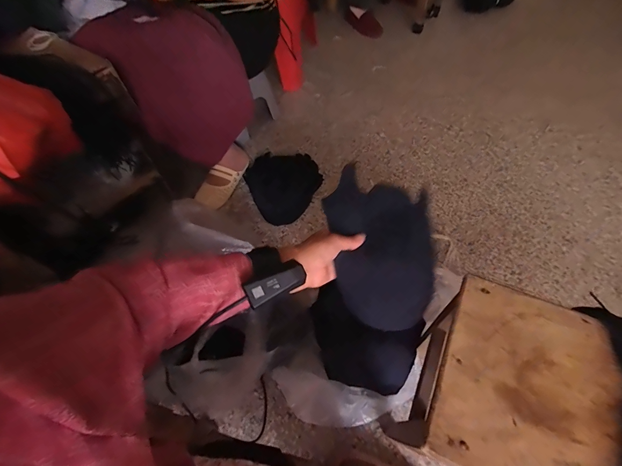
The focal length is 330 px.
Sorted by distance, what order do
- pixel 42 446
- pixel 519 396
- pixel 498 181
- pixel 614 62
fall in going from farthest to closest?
pixel 614 62 > pixel 498 181 > pixel 519 396 > pixel 42 446

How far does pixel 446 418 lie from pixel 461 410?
2.0cm

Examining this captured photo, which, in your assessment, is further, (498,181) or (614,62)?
(614,62)

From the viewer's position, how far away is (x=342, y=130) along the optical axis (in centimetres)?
119.0

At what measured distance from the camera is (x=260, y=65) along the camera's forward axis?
101.4cm

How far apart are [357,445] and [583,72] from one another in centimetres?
161.0

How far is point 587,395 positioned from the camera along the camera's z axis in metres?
0.36

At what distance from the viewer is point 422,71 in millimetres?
1418

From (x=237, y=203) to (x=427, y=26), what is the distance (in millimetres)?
1422

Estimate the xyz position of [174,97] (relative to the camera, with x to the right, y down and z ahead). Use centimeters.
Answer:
(-32.7, -32.6, 78.7)

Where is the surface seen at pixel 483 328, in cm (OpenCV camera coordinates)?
(21.5, 11.9, 40.8)

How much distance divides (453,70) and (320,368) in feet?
4.43

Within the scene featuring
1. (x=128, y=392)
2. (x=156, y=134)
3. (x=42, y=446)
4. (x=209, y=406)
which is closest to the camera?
(x=42, y=446)

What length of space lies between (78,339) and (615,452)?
50.1 cm

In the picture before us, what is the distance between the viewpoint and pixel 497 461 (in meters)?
0.33

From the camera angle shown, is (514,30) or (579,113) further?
(514,30)

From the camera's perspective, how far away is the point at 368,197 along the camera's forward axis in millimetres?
515

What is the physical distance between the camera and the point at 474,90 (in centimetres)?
131.8

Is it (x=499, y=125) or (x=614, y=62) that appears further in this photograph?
(x=614, y=62)

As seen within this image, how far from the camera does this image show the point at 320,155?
1120 millimetres

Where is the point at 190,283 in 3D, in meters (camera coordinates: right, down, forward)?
(-0.129, 0.054, 0.351)

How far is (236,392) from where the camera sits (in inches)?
22.72

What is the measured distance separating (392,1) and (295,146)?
1182 millimetres
